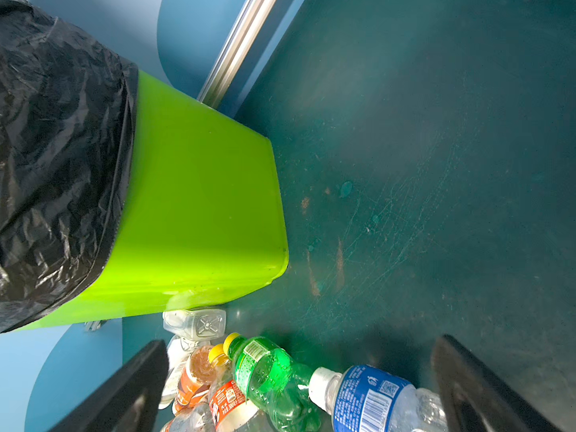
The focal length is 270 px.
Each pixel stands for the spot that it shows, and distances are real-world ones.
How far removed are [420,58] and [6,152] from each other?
0.38 meters

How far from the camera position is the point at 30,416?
72.8cm

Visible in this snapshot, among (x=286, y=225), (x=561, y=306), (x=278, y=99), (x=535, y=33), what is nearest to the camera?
(x=561, y=306)

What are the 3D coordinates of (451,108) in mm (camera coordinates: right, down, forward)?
(158, -97, 250)

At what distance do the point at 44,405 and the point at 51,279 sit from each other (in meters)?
0.82

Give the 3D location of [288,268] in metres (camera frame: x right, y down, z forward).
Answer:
(0.002, 0.068, 0.385)

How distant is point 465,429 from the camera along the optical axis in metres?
0.08

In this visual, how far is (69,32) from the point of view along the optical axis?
0.27 m

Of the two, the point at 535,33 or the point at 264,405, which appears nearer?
the point at 535,33

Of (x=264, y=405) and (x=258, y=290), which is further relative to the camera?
(x=258, y=290)

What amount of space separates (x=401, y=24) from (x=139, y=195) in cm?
34.3

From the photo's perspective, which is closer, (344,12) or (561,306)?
(561,306)

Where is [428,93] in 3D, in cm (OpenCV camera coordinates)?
(14.5, -11.9, 26.8)

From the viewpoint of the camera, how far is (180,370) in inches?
18.45

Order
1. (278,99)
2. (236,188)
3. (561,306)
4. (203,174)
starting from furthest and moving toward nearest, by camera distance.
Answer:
(278,99), (236,188), (203,174), (561,306)

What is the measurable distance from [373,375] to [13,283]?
0.28 meters

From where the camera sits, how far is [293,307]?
0.36m

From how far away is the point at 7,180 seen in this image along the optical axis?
0.20m

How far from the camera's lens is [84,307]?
281 mm

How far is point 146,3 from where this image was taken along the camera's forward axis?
39.8cm

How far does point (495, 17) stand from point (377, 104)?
0.408 feet

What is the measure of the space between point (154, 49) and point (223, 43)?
0.386 ft

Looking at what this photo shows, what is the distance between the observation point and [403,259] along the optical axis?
26.6 centimetres
